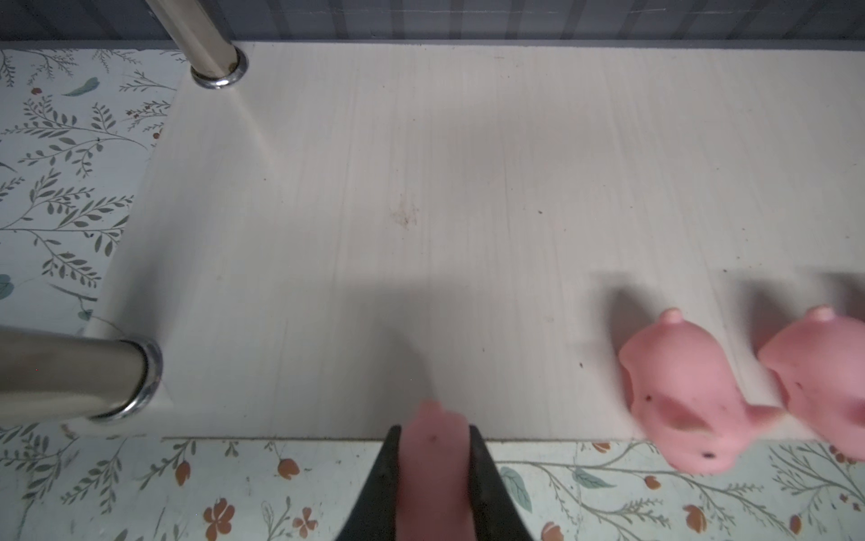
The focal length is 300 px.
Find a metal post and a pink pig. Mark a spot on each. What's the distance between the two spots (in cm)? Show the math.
Metal post: at (121, 365), depth ≈ 10.9 cm
Pink pig: at (692, 412), depth ≈ 9.6 cm
Offset in the image plane ≈ 19.5 cm
Depth offset = 10.9 - 9.6 = 1.3 cm
Distance = √(offset in the image plane² + depth offset²) = √(19.5² + 1.3²) = 19.5 cm
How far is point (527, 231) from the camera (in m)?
0.142
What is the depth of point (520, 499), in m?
0.163
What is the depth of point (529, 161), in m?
0.155
